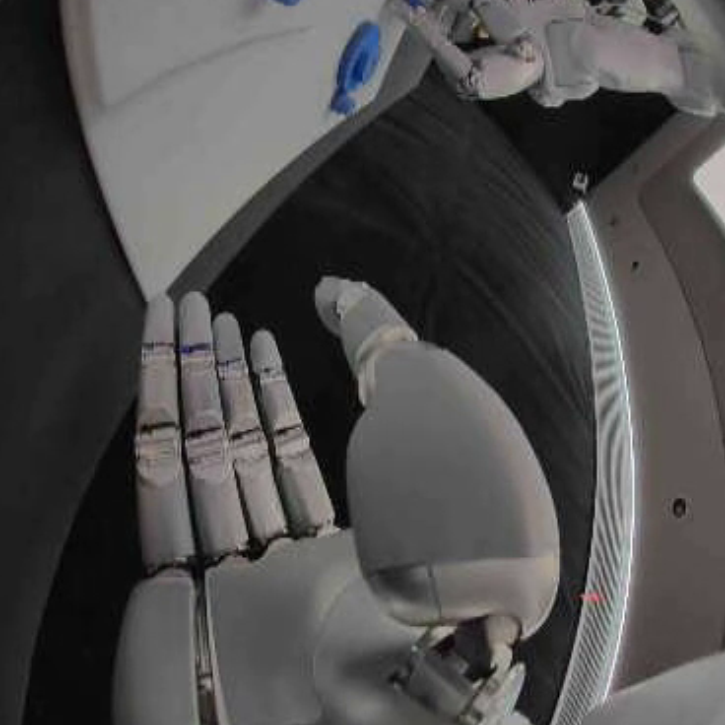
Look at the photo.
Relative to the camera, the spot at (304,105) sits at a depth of 7.1 inches.
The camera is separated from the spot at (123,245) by 3.7 inches.
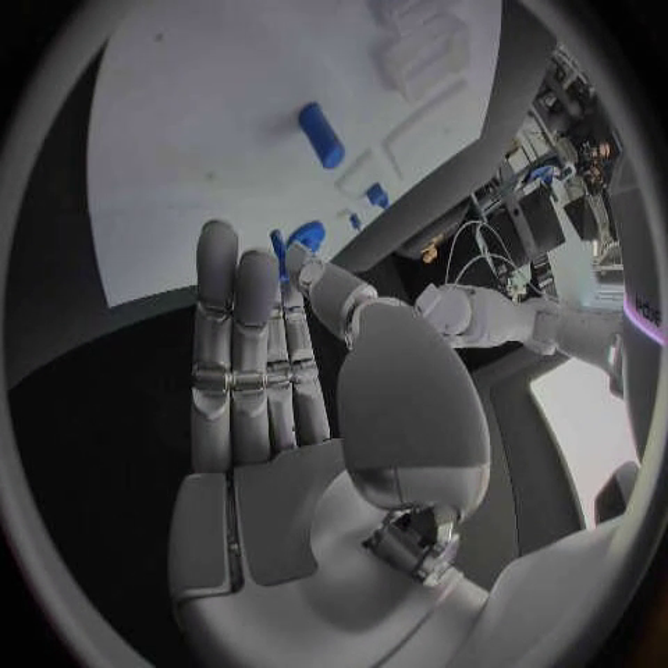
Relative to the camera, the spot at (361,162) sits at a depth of 6.8 inches.
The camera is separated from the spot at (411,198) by 13.1 inches.
